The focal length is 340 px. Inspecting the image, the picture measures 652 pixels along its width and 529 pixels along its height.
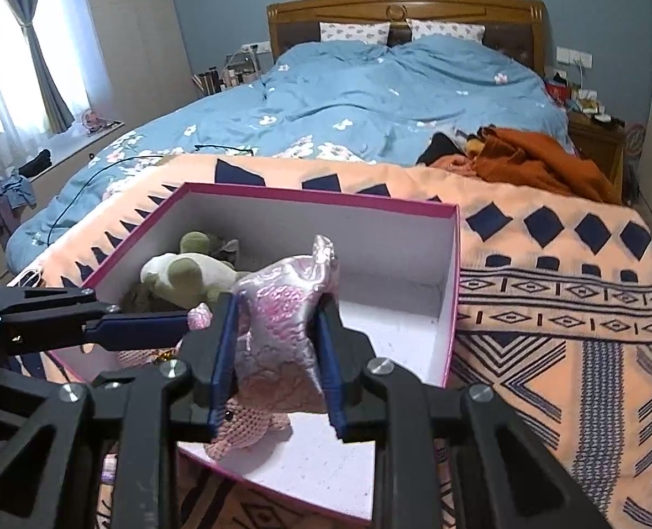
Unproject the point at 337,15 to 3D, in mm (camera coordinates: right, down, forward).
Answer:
(128, -1465, 1641)

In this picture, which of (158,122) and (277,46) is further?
(277,46)

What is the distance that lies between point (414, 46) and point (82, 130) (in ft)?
7.477

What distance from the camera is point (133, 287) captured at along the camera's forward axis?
0.972 ft

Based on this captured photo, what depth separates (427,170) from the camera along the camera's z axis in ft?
1.596

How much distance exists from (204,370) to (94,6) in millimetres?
2663

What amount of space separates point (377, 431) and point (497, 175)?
535 millimetres

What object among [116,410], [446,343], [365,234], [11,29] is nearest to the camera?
[116,410]

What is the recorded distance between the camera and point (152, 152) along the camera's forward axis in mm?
960

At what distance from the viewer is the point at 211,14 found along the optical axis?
6.477ft

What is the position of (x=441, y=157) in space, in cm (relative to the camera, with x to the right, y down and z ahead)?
(22.3, -19.3, 59.4)

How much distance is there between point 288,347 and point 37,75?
263.1cm

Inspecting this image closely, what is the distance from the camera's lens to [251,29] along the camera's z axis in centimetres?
197.2

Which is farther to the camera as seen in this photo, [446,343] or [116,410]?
[446,343]

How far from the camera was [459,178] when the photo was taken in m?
0.468

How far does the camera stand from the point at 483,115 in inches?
37.32

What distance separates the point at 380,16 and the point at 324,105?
105.8cm

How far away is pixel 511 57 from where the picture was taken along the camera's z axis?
136.4 cm

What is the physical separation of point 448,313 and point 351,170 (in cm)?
33.1

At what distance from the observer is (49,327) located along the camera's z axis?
121 millimetres

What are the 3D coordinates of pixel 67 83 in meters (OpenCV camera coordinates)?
(-1.827, -1.269, 1.653)

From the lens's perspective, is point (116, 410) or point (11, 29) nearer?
point (116, 410)

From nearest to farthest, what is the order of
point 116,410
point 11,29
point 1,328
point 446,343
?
point 116,410 < point 1,328 < point 446,343 < point 11,29
